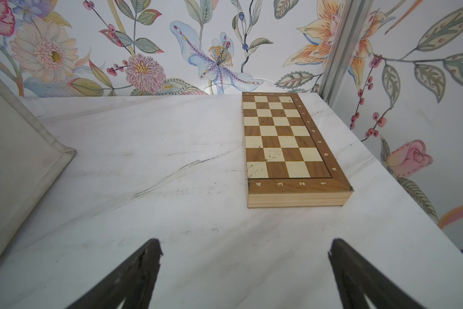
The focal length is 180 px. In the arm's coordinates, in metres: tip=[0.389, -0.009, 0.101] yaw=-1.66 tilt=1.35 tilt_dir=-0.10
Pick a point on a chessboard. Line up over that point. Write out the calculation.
Chessboard: pixel (294, 172)
Going straight down, the gripper lands at: (241, 299)
Gap right in the image: about 0.063 m
Gap up in the image: about 0.112 m
Image right, in the arm's axes = (cos(yaw), sin(yaw)) = (cos(-1.66), sin(-1.66)) = (-0.089, -0.996)
Image up, in the arm's axes = (-sin(yaw), cos(yaw)) = (0.996, -0.089)
Move = gap right * image right + gap up * image up = 0.063 * (-0.089, -0.996) + 0.112 * (0.996, -0.089) = (0.106, -0.073) m
Goal = tip + move = (0.389, -0.009) + (0.106, -0.073) = (0.495, -0.082) m
Distance to move = sqrt(0.106^2 + (-0.073)^2) = 0.129 m
Already lined up (within 0.02 m)? 0.129 >= 0.02, so no
